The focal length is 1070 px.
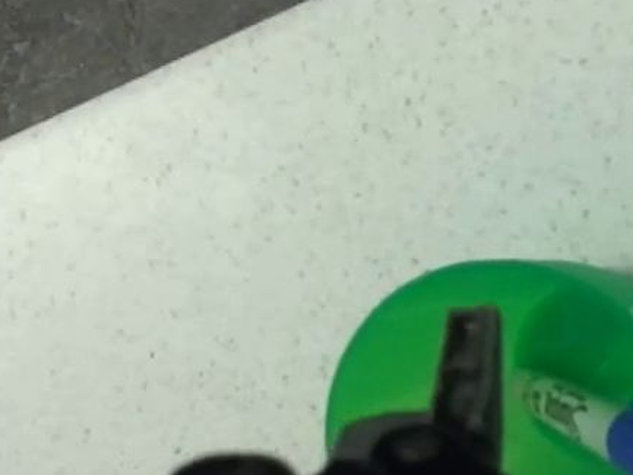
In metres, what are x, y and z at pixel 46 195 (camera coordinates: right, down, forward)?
(-0.085, -0.014, 0.372)

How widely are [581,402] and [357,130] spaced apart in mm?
129

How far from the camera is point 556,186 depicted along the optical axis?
28.3 centimetres

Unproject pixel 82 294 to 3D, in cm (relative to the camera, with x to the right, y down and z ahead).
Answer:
(-7.4, 1.8, 36.9)

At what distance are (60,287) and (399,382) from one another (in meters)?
0.180

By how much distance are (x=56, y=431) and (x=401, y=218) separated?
0.149 meters

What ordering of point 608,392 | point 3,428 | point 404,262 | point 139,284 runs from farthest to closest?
1. point 3,428
2. point 139,284
3. point 404,262
4. point 608,392

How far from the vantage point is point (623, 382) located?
0.214 metres

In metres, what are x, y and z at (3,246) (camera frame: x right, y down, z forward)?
(-0.101, 0.003, 0.384)

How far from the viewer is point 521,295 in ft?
0.711

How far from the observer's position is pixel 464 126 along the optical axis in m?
0.295

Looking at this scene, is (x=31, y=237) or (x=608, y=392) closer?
(x=608, y=392)

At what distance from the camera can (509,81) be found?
28.7 cm

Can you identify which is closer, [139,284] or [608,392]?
[608,392]

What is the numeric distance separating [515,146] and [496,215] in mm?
20

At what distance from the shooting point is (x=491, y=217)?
29.3cm

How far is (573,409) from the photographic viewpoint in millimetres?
208

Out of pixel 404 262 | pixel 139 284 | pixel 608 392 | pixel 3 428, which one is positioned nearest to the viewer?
pixel 608 392

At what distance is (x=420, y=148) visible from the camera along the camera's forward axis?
30.3cm

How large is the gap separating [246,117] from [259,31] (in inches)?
1.02

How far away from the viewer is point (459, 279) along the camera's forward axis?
0.725 ft

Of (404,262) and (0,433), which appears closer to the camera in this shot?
(404,262)

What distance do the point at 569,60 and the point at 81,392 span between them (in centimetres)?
19.8
